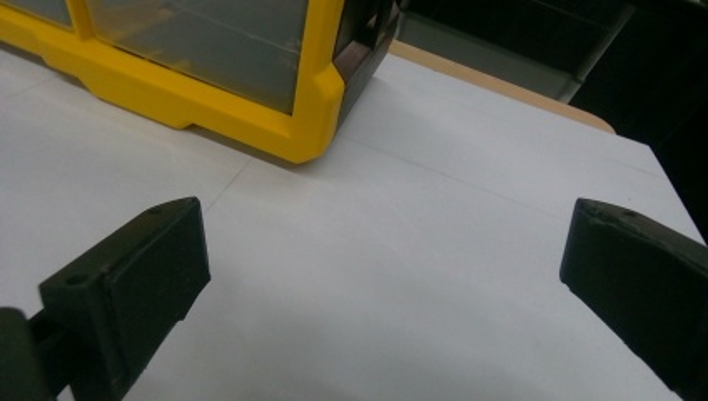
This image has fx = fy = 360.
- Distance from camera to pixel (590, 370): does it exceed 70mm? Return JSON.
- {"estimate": true}
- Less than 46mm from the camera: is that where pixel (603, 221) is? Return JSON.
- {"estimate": false}
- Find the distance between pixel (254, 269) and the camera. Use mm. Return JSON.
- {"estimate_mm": 145}
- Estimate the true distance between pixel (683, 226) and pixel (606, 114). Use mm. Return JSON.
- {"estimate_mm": 1383}
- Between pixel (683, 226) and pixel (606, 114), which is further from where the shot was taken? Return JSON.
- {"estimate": "pixel (606, 114)"}
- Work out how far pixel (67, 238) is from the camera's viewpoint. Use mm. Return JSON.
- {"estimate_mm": 136}
